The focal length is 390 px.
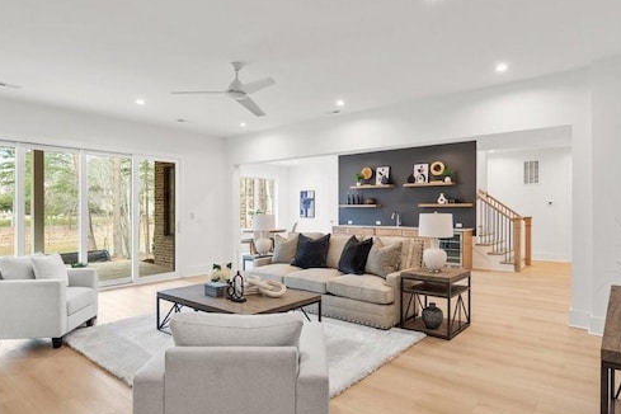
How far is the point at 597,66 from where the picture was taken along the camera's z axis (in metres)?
3.97

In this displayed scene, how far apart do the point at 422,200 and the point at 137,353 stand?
21.4ft

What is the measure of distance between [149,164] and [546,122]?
621 cm

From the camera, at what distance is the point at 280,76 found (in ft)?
15.1

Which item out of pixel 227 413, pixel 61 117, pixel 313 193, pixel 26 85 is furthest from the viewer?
pixel 313 193

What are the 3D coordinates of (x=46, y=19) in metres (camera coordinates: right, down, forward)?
(-2.13, -1.51, 3.28)

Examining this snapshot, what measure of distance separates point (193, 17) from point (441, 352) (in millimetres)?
3498

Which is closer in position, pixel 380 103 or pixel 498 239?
pixel 380 103

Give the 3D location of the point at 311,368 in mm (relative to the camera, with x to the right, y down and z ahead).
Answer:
(7, 669, 1593)

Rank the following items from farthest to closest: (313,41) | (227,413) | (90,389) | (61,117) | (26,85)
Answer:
(61,117) > (26,85) > (313,41) > (90,389) > (227,413)

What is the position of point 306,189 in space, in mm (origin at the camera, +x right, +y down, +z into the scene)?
(-109, -543, 12779)

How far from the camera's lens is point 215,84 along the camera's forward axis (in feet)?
16.1

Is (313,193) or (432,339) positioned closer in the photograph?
(432,339)

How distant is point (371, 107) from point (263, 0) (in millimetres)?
3202

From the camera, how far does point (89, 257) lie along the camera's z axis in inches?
248

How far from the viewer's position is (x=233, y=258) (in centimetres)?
822

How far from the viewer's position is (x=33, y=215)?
5691 millimetres

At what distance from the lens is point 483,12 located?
3068 millimetres

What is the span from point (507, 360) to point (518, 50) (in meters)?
2.87

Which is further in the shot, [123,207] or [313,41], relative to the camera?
[123,207]

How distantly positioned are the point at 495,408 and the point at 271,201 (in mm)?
10812

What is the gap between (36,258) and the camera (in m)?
3.89

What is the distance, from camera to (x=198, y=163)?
25.8 ft
